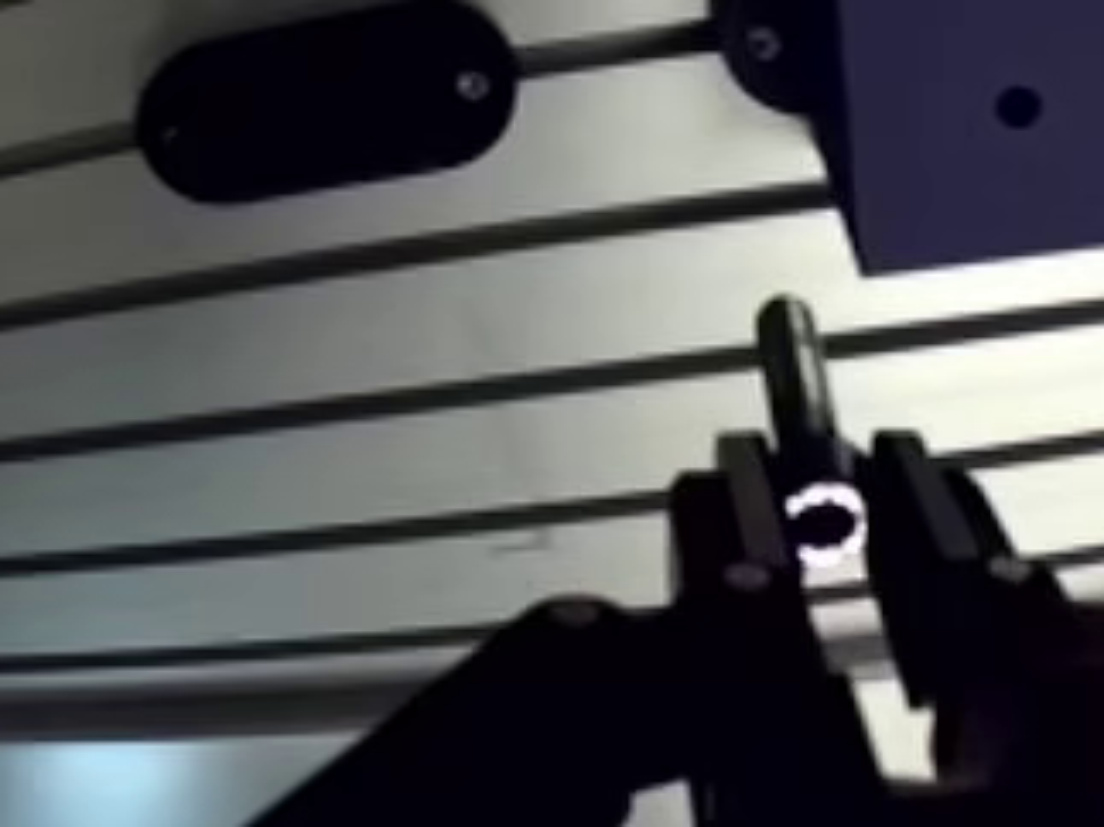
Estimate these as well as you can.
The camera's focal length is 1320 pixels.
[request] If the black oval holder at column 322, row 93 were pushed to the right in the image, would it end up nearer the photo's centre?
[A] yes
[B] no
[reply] [A] yes
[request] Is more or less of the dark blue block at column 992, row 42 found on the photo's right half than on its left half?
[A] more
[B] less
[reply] [A] more
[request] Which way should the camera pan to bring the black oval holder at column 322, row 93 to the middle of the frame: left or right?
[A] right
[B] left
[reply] [B] left
